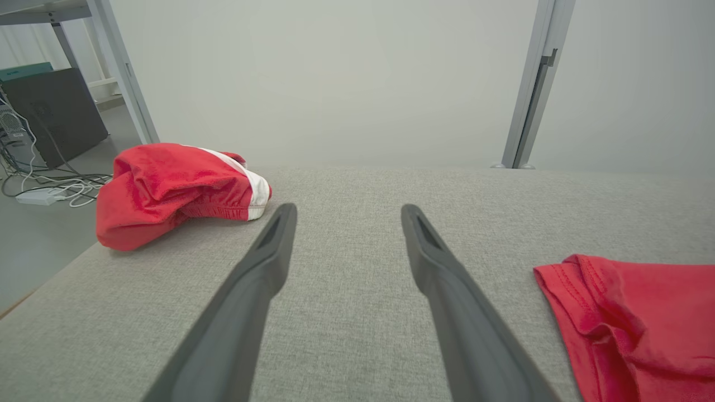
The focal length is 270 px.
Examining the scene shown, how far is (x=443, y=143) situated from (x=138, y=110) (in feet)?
2.84

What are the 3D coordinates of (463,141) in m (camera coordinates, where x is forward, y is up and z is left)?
(0.665, 0.129, -0.257)

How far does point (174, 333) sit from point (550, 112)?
0.76 meters

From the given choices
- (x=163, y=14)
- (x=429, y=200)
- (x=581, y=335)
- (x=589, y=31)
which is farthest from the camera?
(x=163, y=14)

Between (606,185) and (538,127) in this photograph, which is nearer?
(606,185)

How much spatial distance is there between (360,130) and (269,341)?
577mm

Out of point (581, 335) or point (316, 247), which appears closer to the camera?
point (581, 335)

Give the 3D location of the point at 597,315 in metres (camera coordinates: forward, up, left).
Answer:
(0.173, -0.079, -0.157)

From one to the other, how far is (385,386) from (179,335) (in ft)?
0.49

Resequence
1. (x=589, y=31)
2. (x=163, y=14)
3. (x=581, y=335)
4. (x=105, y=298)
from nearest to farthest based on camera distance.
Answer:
(x=581, y=335), (x=105, y=298), (x=589, y=31), (x=163, y=14)

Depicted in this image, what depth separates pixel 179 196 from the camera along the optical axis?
25.4 centimetres

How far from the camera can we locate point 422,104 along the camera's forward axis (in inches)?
25.02

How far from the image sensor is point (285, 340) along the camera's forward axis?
0.602ft

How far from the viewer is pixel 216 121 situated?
74.3 centimetres

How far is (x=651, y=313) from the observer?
150mm

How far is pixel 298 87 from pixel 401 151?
0.30 metres

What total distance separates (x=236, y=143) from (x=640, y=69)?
96.1 cm

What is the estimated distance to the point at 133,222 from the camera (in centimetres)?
23.8

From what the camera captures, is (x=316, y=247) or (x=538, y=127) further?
(x=538, y=127)

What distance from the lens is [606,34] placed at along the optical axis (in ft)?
1.68

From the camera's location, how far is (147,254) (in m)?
0.27

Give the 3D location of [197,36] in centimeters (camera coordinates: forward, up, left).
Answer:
(63.0, 37.5, 38.0)

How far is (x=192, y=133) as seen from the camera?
774mm
